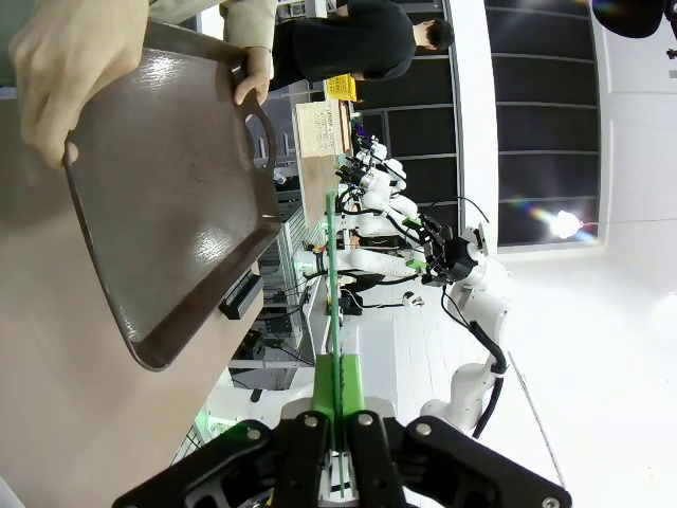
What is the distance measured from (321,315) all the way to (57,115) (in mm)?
2286

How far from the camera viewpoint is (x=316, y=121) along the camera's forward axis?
171.3 centimetres

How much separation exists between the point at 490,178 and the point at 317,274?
4.54 meters

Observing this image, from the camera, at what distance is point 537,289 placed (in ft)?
15.98

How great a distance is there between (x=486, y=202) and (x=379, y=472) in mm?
6165

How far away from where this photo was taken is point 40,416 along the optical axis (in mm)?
309

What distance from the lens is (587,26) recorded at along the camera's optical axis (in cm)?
445.1

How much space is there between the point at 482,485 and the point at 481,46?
6175mm

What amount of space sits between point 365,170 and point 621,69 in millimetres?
5214

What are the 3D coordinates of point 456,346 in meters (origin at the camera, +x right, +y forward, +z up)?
(1.278, 3.979, -0.968)

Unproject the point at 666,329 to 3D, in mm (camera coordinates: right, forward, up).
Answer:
(4156, 3498, -908)

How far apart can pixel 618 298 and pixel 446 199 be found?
310.4 cm

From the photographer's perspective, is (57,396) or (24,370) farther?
(57,396)

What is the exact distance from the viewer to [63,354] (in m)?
0.37

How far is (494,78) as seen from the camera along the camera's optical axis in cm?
505.2

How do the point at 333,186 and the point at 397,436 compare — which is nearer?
the point at 397,436

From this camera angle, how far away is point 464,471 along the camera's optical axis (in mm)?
87

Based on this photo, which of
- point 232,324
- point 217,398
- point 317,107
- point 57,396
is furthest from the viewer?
point 317,107

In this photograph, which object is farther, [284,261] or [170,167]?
[284,261]

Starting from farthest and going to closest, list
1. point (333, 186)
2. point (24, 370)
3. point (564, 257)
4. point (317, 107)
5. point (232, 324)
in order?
point (564, 257) → point (333, 186) → point (317, 107) → point (232, 324) → point (24, 370)

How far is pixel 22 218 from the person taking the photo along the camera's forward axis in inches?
12.44

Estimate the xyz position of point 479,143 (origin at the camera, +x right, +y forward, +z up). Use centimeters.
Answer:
(214.7, 541.9, 175.9)

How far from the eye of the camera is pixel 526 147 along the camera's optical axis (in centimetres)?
534.2
